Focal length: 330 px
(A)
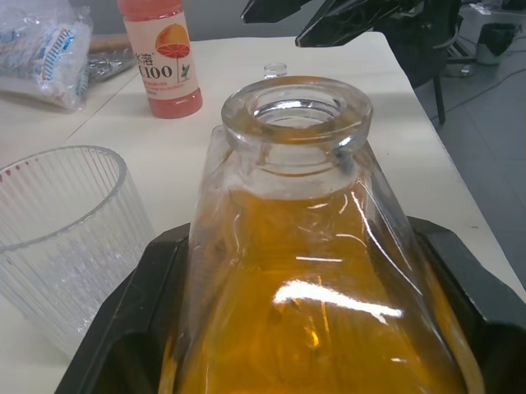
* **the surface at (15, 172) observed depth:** 15 cm
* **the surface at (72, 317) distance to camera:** 13 cm
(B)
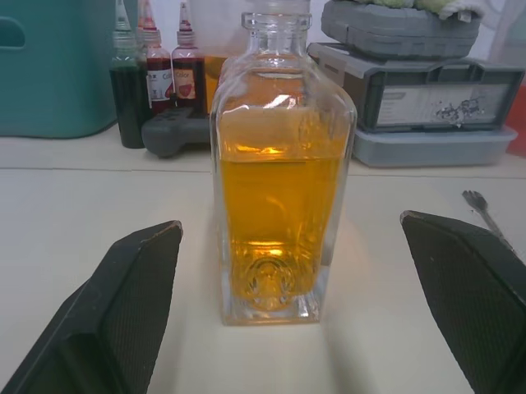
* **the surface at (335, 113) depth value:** 11 cm
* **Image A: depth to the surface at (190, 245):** 7 cm
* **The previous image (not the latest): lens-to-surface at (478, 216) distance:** 22 cm
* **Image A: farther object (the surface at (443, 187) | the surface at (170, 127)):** the surface at (170, 127)
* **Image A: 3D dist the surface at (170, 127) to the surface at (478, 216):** 30 cm
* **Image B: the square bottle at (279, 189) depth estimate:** 13 cm
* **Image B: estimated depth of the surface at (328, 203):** 13 cm
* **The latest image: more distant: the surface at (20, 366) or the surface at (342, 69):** the surface at (342, 69)
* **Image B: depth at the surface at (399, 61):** 33 cm
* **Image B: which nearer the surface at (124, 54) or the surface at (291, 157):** the surface at (291, 157)
